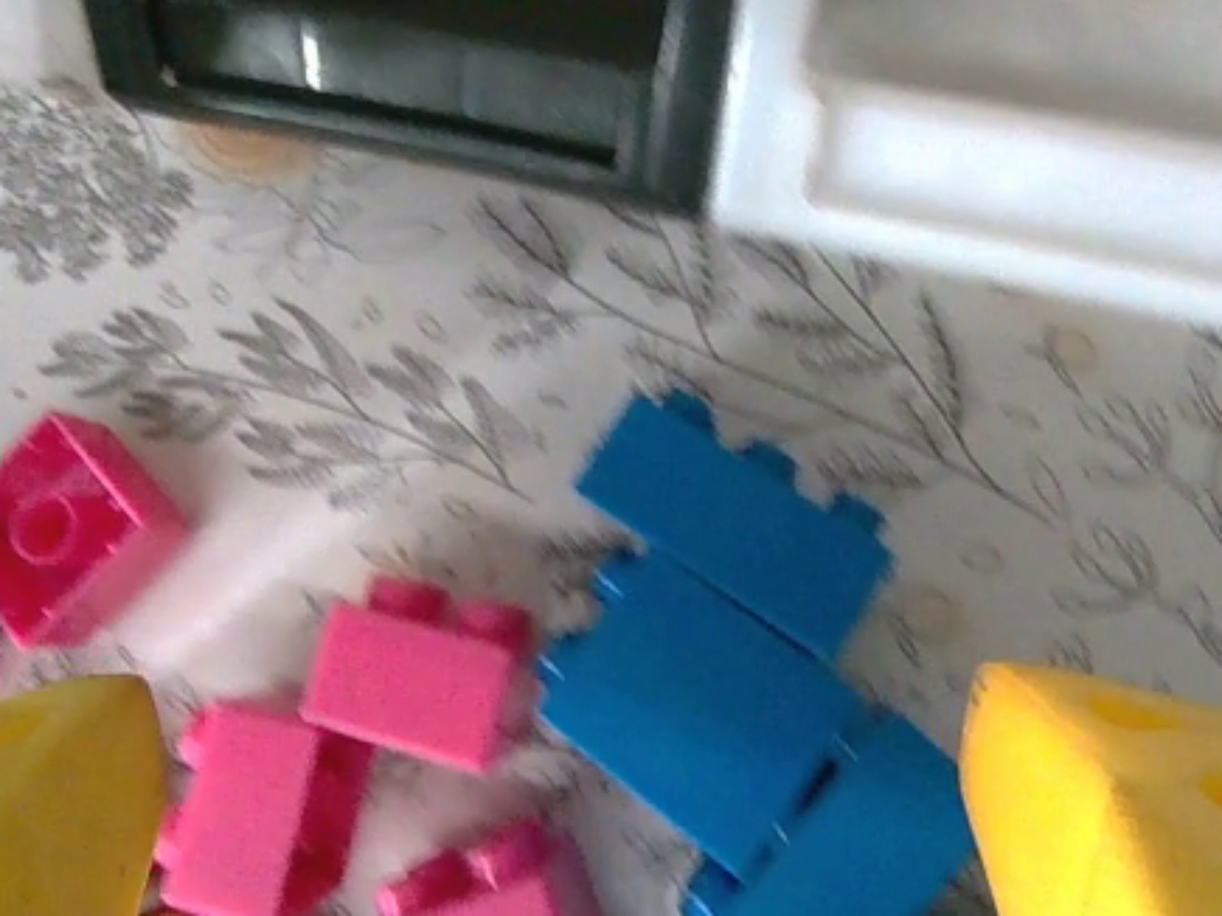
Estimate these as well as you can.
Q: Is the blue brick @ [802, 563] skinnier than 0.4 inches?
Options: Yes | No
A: No
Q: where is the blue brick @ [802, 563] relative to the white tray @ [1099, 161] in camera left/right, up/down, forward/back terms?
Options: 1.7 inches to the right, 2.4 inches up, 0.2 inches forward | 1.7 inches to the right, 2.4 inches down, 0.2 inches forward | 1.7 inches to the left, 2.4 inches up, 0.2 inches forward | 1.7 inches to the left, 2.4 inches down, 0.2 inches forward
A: 1.7 inches to the left, 2.4 inches down, 0.2 inches forward
